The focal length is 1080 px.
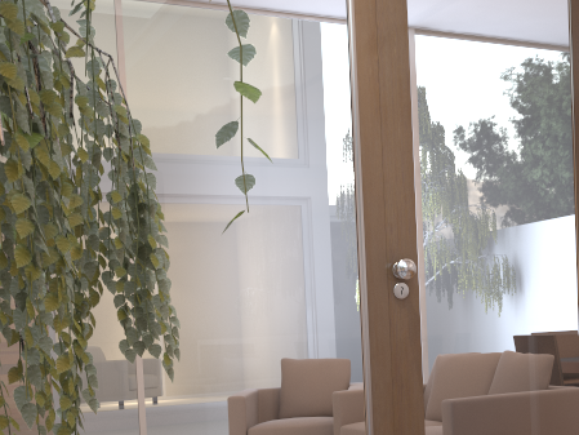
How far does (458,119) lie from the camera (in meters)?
4.18

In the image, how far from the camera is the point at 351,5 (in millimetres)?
4066

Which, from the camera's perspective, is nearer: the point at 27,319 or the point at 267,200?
the point at 27,319

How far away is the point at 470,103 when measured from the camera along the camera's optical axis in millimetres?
4200

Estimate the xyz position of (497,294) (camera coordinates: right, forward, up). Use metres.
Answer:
(0.77, 4.15, -0.28)

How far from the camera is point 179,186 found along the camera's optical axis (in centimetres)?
381

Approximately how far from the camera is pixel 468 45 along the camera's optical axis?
422cm

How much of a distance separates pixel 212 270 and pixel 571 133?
1.54m

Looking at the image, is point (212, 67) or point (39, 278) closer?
point (39, 278)

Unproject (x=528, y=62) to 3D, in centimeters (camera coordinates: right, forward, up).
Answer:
(90, 431, 62)

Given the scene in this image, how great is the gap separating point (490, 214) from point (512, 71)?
0.57 m

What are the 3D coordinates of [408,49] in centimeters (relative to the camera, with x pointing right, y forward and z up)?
(41, 413, 61)

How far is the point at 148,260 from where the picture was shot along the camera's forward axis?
168 centimetres

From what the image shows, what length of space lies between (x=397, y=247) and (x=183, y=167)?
0.78m

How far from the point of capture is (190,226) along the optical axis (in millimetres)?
3809

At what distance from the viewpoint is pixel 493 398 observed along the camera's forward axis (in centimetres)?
410

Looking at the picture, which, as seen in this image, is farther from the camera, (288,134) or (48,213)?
(288,134)

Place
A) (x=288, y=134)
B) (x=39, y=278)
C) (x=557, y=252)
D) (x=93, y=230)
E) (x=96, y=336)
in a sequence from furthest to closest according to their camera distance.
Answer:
(x=557, y=252) → (x=288, y=134) → (x=96, y=336) → (x=93, y=230) → (x=39, y=278)

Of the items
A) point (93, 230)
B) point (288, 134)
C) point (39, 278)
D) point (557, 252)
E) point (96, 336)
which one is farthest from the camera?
point (557, 252)

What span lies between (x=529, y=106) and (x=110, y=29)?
5.00 ft

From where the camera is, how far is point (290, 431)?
383cm

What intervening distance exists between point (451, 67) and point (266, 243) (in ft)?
3.21

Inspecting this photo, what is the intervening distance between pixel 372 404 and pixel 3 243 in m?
2.83
